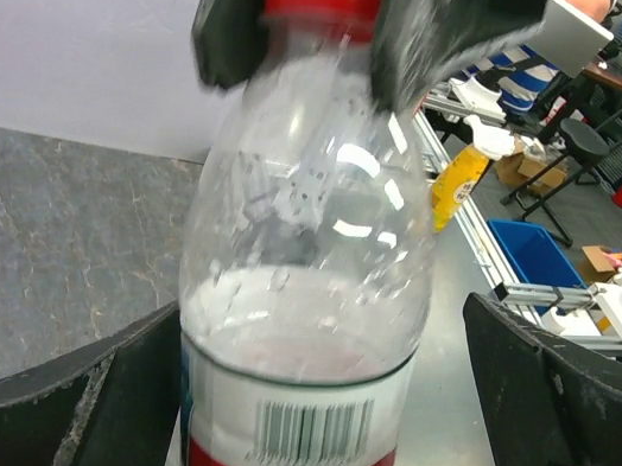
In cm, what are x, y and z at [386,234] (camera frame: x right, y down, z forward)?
(1.4, 0.0, 8.8)

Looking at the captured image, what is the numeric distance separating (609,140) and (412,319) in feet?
11.77

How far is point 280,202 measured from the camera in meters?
0.09

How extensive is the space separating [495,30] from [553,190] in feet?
10.06

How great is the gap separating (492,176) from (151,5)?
2.72m

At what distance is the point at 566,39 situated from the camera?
3.032ft

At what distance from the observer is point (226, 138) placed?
3.97 inches

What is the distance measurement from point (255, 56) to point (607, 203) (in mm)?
4090

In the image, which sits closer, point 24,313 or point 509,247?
point 24,313

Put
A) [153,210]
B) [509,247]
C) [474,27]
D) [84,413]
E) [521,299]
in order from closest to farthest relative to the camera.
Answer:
[84,413] → [474,27] → [153,210] → [521,299] → [509,247]

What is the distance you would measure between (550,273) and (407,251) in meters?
1.84

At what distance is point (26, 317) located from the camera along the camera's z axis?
509mm

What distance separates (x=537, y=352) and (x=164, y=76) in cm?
73.5

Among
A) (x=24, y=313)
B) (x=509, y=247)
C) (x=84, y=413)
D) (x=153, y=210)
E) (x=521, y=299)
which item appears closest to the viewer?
(x=84, y=413)

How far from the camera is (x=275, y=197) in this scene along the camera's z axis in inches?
3.49

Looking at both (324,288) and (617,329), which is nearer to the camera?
(324,288)

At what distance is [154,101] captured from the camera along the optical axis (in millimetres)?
749

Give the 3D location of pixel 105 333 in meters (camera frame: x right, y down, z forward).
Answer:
(-0.231, 0.113, 0.528)

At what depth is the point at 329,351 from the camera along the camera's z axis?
0.288ft

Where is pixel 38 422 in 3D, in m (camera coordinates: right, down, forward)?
(-0.041, 0.029, 0.071)

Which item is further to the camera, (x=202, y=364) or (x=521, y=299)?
(x=521, y=299)

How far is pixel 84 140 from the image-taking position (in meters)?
0.73

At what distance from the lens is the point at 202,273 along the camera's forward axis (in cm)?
9.6
